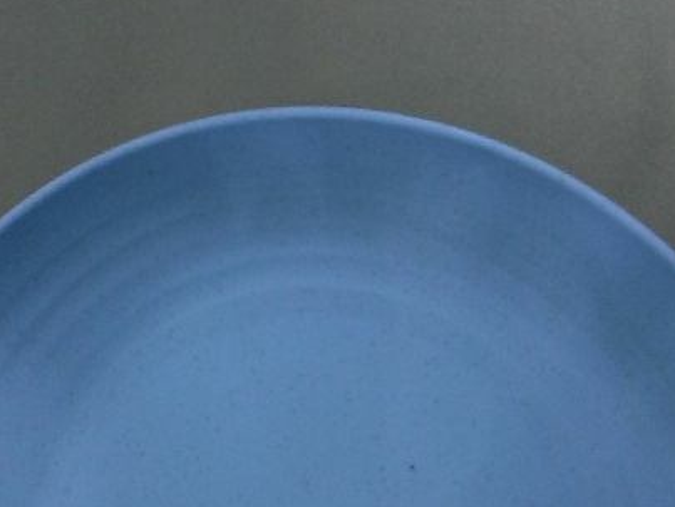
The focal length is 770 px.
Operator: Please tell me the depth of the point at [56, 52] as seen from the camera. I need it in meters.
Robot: The point at [56, 52] sits about 0.213 meters away.
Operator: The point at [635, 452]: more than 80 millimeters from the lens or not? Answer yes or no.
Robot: yes
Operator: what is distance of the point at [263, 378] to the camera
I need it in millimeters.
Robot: 194 millimeters, roughly.
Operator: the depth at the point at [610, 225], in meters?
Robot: 0.177 meters.
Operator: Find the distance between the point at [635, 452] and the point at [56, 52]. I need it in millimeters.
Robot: They're about 182 millimeters apart.
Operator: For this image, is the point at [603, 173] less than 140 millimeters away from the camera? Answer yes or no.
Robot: no
